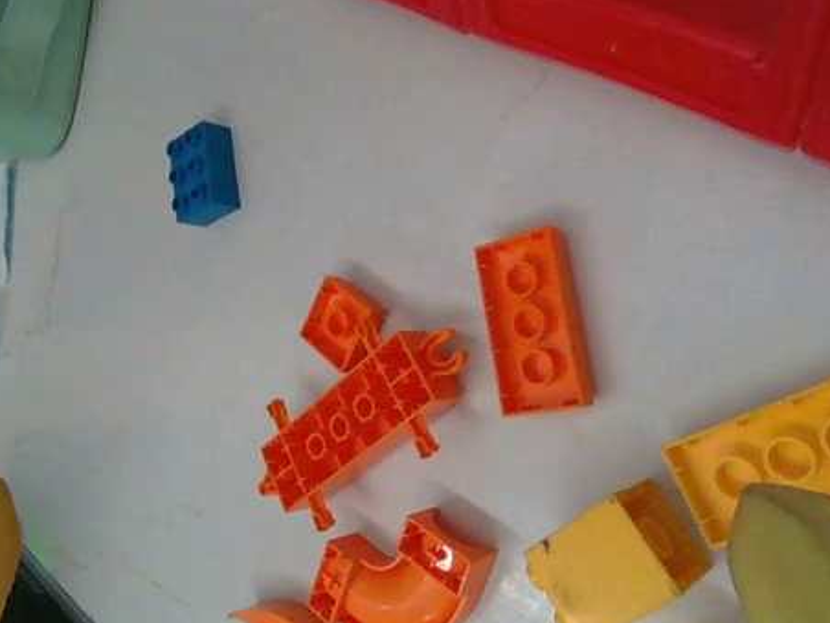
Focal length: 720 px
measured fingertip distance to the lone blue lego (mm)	308
